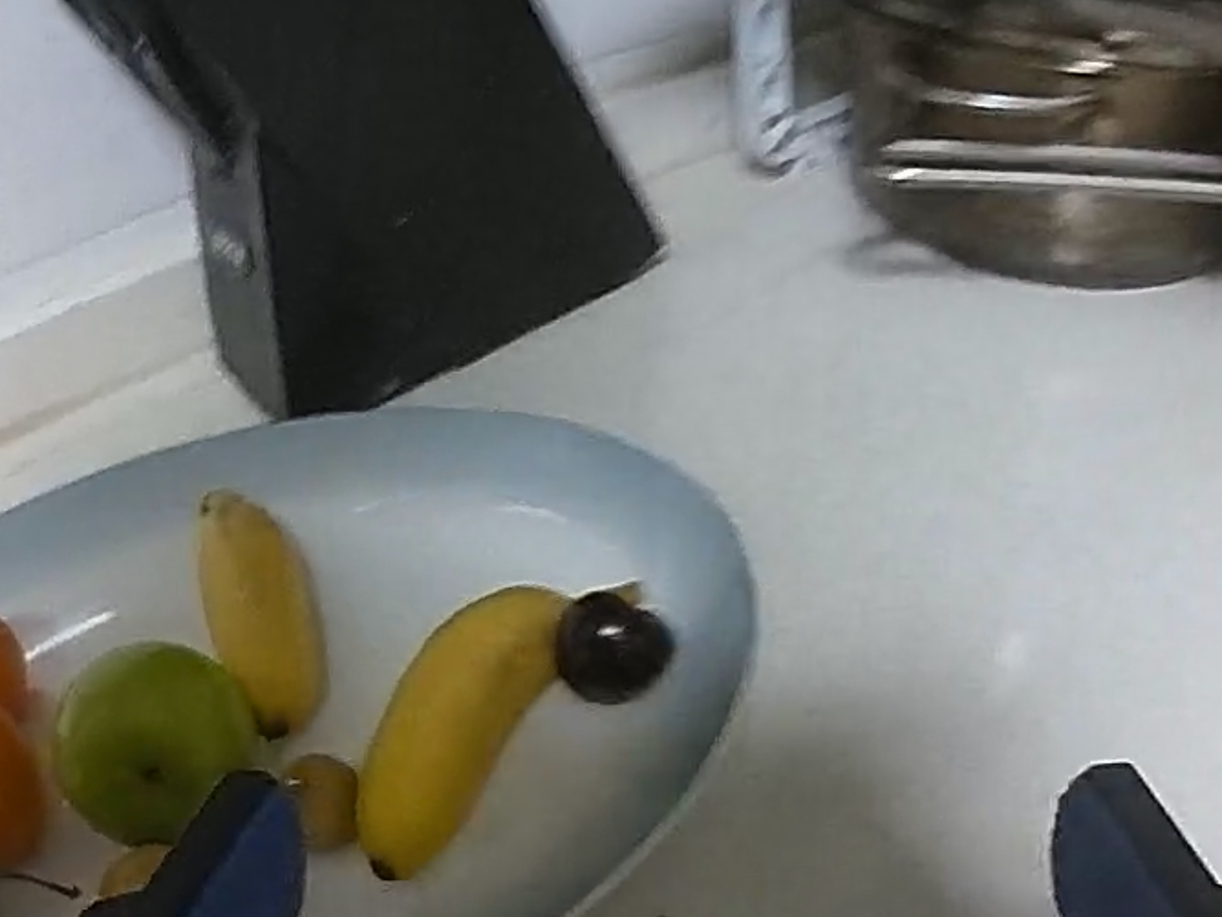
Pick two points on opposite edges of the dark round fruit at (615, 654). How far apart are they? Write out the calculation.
Physical size ≈ 2.7 cm
Edges: (562, 619), (655, 681)
Size in the image = √((655 − 562)² + (681 − 619)²) = 112 px
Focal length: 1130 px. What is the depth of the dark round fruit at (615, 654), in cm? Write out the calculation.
Distance from the camera = focal length × physical size / size in the image = 1130 × 2.7 / 112 = 27.2 cm
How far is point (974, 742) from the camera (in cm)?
26.8
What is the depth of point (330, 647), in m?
0.306
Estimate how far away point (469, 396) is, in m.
0.408
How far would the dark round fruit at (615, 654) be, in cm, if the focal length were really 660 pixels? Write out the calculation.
Distance from the camera = focal length × physical size / size in the image = 660 × 2.7 / 112 = 15.9 cm
